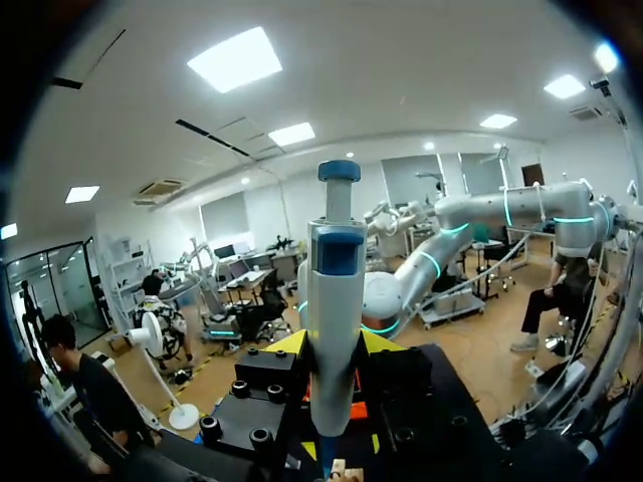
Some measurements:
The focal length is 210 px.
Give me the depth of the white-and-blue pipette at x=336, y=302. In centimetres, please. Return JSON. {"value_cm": 8.7}
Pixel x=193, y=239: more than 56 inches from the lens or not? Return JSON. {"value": true}
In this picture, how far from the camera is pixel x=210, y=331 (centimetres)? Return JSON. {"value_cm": 241.4}
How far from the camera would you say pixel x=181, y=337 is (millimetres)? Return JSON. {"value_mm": 1721}
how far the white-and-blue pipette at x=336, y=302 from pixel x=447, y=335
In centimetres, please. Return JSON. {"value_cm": 216.8}
